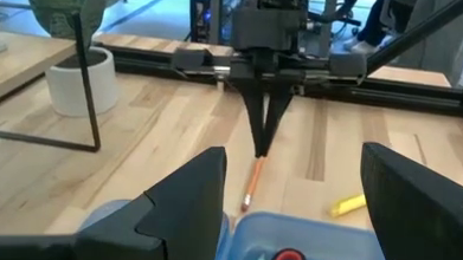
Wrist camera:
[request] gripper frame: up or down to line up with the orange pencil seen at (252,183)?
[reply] down
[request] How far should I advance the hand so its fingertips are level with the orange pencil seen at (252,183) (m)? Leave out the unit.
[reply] 0.291
